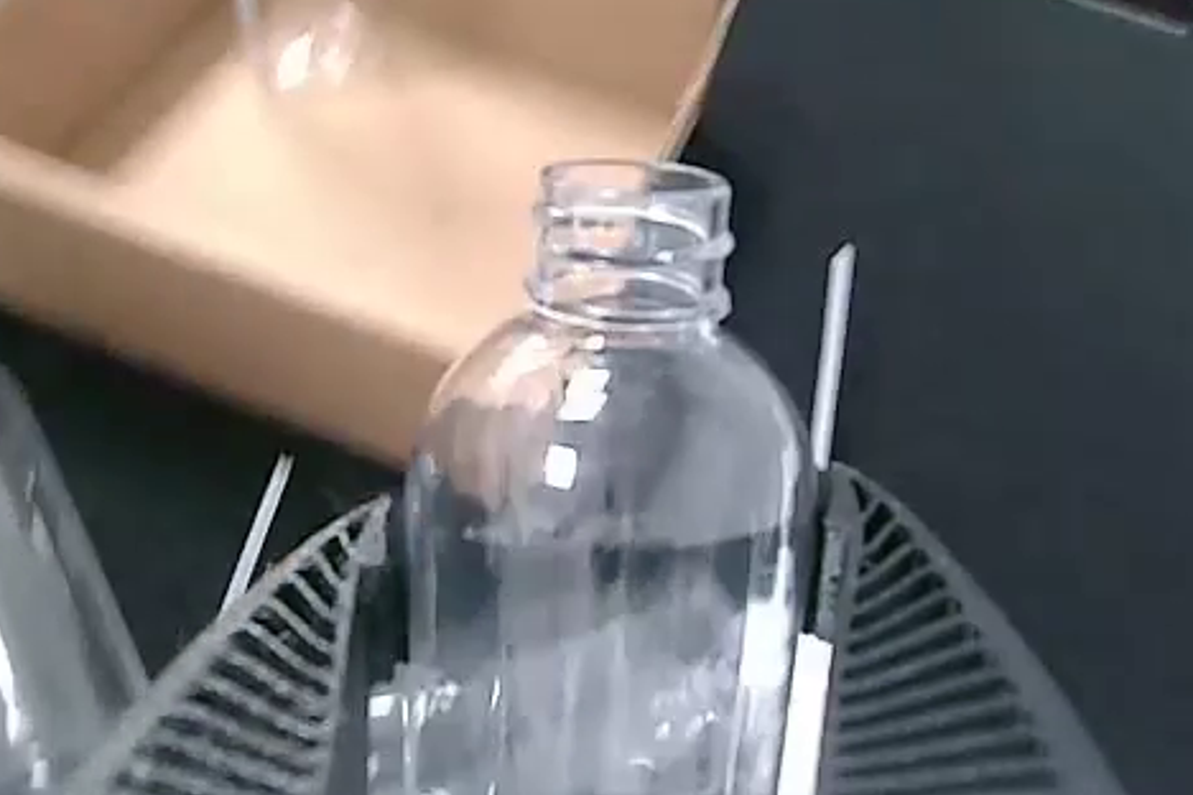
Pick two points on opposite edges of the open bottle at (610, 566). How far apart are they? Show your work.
Real size ≈ 4.1 cm
Edges: (406, 551), (795, 581)
Apparent size = √((795 - 406)² + (581 - 551)²) = 390 px
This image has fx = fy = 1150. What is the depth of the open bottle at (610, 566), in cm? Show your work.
Depth = focal length · real size / apparent size = 1150 · 4.1 / 390 = 12.1 cm
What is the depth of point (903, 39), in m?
0.37
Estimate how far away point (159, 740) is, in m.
0.09
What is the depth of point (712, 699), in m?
0.12
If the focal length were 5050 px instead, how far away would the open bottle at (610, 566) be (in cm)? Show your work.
Depth = focal length · real size / apparent size = 5050 · 4.1 / 390 = 53.1 cm
